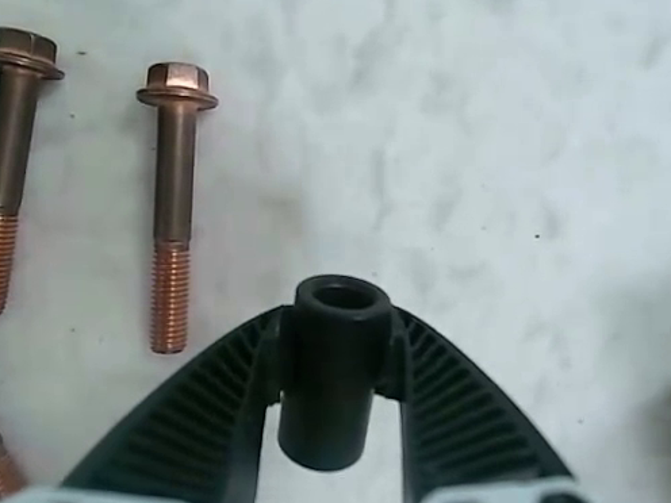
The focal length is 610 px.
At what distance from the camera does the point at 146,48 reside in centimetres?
16.5

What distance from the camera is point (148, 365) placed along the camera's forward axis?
0.164m

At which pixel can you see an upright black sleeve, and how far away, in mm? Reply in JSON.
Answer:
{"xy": [336, 373], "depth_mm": 119}

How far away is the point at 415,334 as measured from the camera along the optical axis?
0.123m

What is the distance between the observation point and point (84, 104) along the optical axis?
0.165 meters

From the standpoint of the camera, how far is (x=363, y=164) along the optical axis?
16.3cm

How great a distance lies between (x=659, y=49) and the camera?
0.160 metres

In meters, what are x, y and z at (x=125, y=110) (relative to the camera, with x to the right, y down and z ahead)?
(-0.056, -0.038, 0.165)

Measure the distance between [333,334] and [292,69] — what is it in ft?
0.266

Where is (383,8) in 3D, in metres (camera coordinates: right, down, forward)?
(0.013, -0.066, 0.163)

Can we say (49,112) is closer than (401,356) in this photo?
No

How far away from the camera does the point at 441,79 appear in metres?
0.162

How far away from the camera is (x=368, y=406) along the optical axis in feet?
0.417

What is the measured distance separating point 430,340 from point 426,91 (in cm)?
7.4

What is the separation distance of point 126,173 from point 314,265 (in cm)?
5.6

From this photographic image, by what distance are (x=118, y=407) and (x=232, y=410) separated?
7.8cm
